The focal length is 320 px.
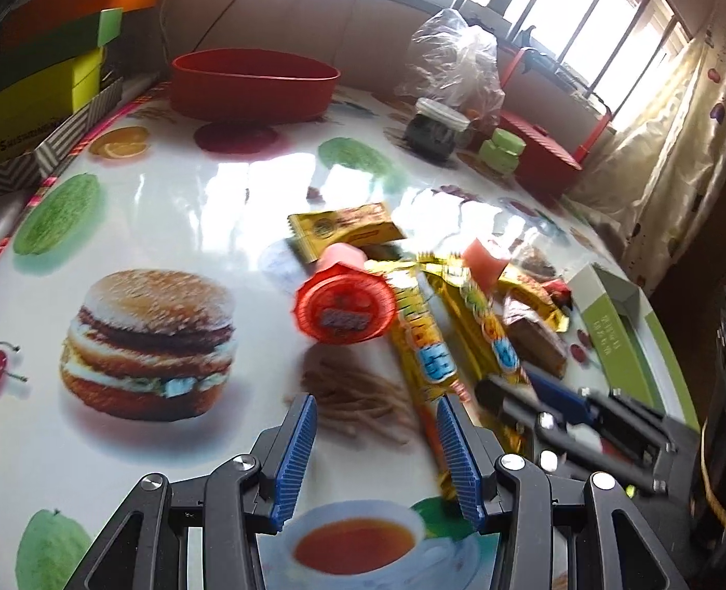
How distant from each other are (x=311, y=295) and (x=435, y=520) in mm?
117

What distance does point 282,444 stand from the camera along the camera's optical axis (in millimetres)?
84

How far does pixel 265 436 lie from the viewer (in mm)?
88

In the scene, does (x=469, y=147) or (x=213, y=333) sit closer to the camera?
(x=213, y=333)

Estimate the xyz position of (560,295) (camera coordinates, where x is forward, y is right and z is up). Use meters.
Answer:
(0.233, 0.166, 0.002)

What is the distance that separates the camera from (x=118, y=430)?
0.10 meters

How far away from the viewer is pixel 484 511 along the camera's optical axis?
0.06 m

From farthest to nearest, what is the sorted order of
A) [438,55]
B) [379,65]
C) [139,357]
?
[379,65] > [438,55] > [139,357]

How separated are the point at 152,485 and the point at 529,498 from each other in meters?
0.10

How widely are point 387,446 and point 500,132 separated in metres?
0.44

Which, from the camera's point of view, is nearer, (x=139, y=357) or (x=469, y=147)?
(x=139, y=357)

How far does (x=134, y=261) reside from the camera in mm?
148

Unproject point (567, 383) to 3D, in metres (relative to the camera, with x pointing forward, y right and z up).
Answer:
(0.197, 0.154, -0.064)

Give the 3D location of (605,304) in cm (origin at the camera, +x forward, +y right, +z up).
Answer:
(23.0, 22.1, -0.4)

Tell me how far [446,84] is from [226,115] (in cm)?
30.4

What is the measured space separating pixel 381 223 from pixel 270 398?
0.421 ft

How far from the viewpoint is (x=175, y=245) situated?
165mm

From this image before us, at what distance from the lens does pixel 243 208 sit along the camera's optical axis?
0.20 meters

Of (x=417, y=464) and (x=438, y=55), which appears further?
(x=438, y=55)

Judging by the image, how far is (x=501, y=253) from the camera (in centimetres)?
19.3

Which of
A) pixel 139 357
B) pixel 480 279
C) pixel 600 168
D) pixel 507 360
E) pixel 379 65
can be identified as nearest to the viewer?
pixel 139 357

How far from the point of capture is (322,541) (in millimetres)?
99

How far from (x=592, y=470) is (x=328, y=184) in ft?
0.84
